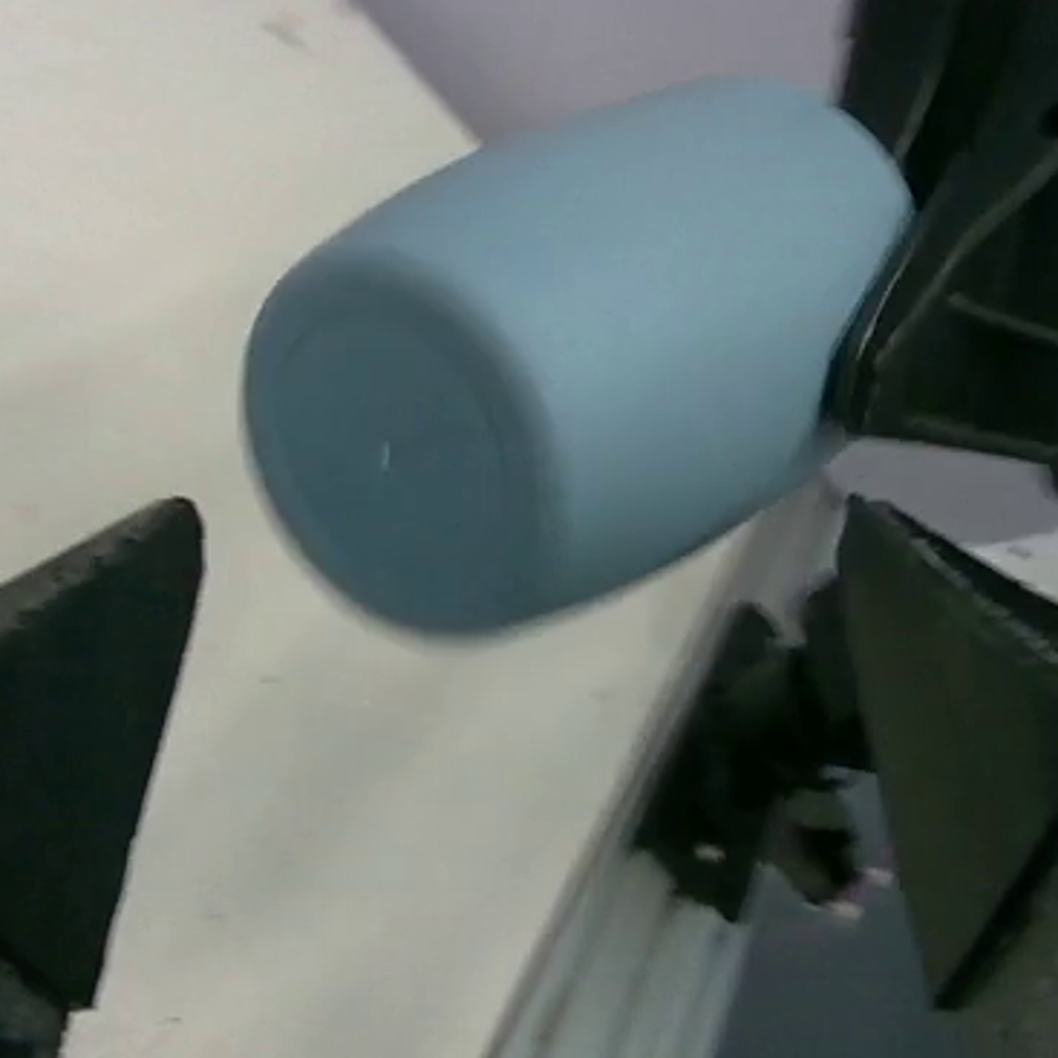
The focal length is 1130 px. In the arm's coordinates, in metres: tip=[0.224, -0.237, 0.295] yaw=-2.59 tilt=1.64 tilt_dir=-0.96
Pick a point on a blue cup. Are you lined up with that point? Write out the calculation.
Blue cup: at (569, 341)
Where the gripper would land if it went straight down: (509, 578)
Offset right in the picture ≈ -0.016 m, ignoring height (the point only appears right of the landing spot because of the viewpoint)
Offset up in the picture ≈ 0.006 m
Picture right, in the arm's axes = (cos(yaw), sin(yaw)) = (cos(-2.59), sin(-2.59)) = (-0.852, -0.524)
Picture up, in the arm's axes = (-sin(yaw), cos(yaw)) = (0.524, -0.852)
Move = offset right · picture right + offset up · picture up = -0.016 · (-0.852, -0.524) + 0.006 · (0.524, -0.852) = (0.017, 0.003) m
Target = tip + move = (0.224, -0.237) + (0.017, 0.003) = (0.241, -0.234) m
Distance to move = √(0.017² + 0.003²) = 0.017 m
Lined up (within 0.02 m)? 0.017 < 0.02, so yes
